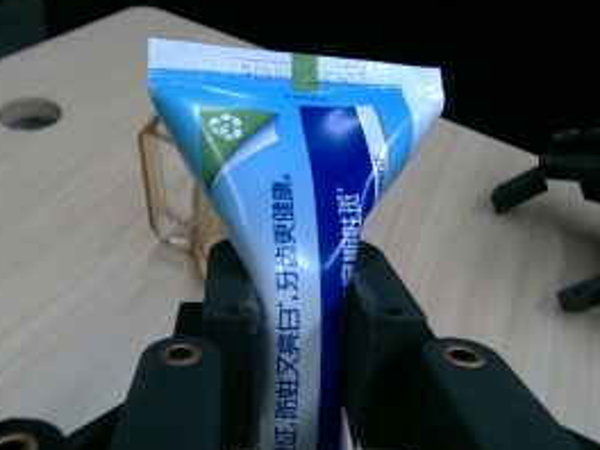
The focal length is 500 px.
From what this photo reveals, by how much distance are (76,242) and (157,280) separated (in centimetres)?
5.9

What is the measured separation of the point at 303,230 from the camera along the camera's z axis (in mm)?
87

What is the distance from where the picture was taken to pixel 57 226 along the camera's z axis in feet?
0.985

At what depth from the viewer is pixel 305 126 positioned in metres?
0.092

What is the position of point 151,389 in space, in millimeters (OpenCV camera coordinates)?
(-19, 21, 61)

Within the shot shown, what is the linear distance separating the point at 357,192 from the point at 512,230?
34.9 cm

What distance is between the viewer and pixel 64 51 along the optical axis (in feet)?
1.510

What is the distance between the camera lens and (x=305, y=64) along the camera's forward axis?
9.8 centimetres

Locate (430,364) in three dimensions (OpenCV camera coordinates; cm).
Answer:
(1.8, 2.0, 7.1)

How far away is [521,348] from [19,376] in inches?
11.31

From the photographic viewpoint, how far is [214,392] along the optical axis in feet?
0.202

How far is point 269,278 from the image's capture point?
0.085 metres

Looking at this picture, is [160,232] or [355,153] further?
[160,232]

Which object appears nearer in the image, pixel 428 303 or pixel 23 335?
pixel 23 335

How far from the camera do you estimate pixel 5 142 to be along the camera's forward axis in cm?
34.9

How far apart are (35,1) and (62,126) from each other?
2086 mm

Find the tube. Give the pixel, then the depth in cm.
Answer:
(312, 232), 8.7 cm

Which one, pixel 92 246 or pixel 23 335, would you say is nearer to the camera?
pixel 23 335
